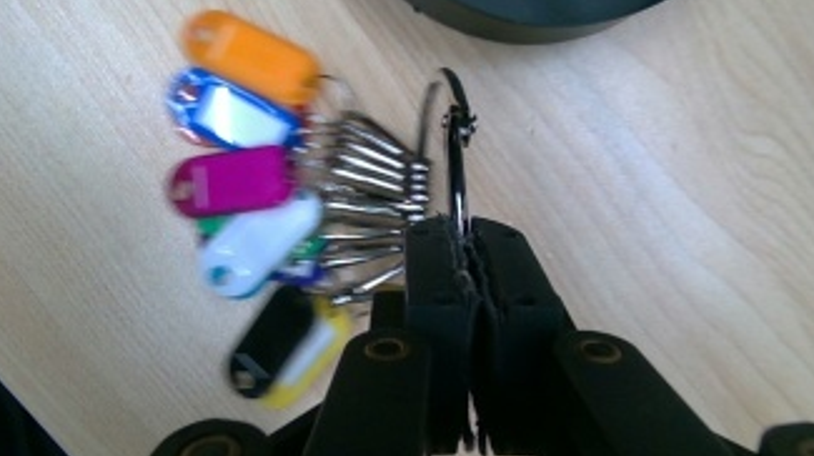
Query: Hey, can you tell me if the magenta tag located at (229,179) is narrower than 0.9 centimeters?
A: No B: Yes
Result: A
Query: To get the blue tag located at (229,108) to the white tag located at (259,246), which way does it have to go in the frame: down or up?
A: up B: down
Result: B
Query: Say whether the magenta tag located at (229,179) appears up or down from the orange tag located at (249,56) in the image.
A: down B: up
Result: A
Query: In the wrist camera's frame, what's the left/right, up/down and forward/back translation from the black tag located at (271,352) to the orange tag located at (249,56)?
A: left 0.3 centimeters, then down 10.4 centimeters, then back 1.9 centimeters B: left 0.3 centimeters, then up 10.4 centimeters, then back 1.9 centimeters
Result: B
